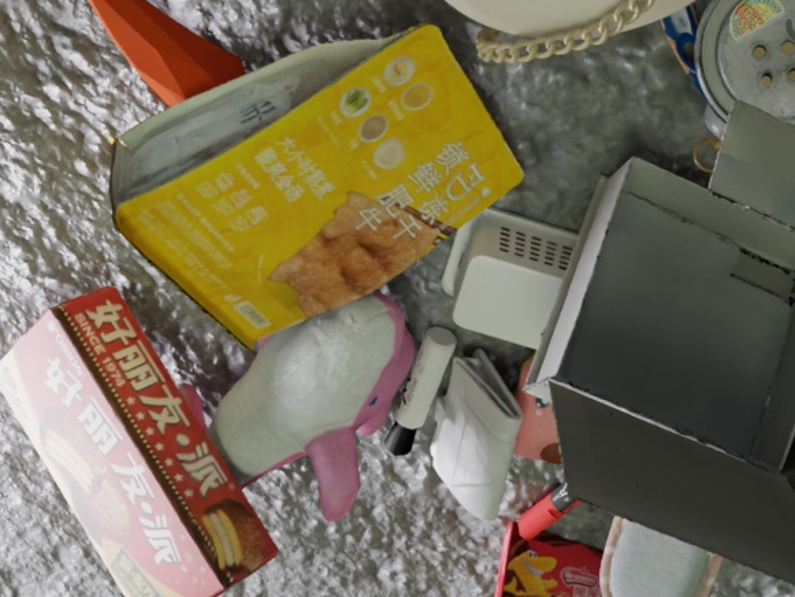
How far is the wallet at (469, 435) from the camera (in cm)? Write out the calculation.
Edge pixels: (491, 361), (456, 500)
Physical span ≈ 10.8 cm
Apparent span = √((491 − 456)² + (500 − 361)²) = 143 px
Focal length ≈ 1260 px
Distance from the camera = focal length × physical span / apparent span = 1260 × 10.8 / 143 = 95.2 cm
